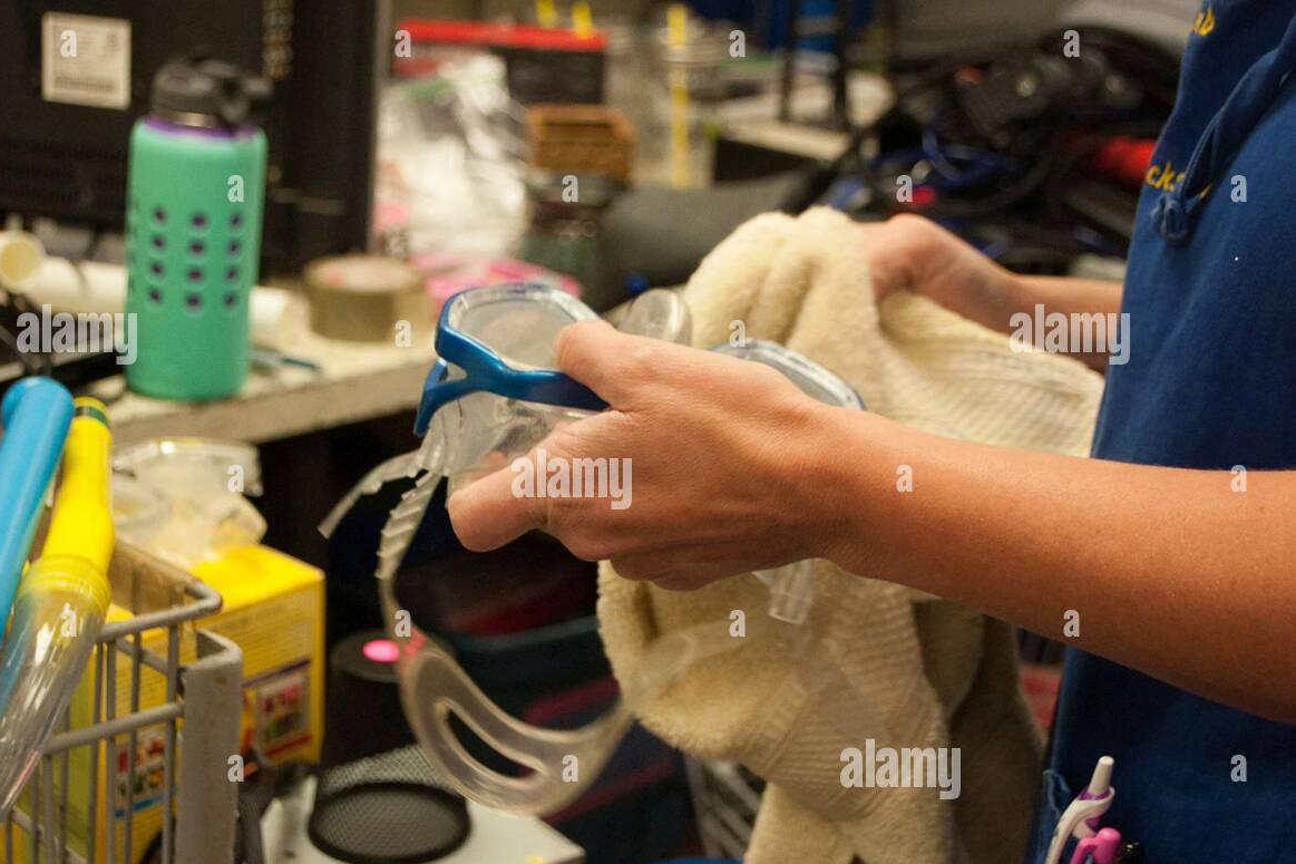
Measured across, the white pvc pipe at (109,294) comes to 4 centimeters.
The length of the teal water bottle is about 25 centimeters.
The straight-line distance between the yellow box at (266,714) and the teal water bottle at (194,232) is 35 centimeters.
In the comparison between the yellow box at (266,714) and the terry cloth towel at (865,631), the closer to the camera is the terry cloth towel.
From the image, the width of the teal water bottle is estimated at 10 centimeters.
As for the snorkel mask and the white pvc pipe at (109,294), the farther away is the white pvc pipe.
